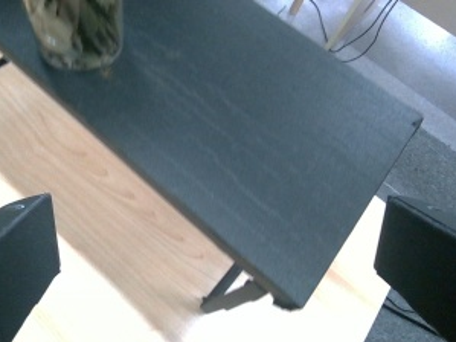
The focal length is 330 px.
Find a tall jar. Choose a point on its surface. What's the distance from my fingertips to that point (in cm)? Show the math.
Where the fingertips would meet: pixel (214, 208), depth: about 11.2 cm
Tall jar: pixel (78, 26), depth: about 21.4 cm
Ahead = object depth - fingertip depth = 21.4 - 11.2 = 10.2 cm
Right of the fingertips: about -8.0 cm
Down from the fingertips: about -11.0 cm
Total distance = sqrt(ahead^2 + right^2 + down^2) = sqrt(10.2^2 + (-8.0)^2 + (-11.0)^2) = 17.0 cm
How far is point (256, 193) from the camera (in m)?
0.22
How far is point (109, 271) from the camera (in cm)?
40.0
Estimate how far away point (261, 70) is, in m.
0.27
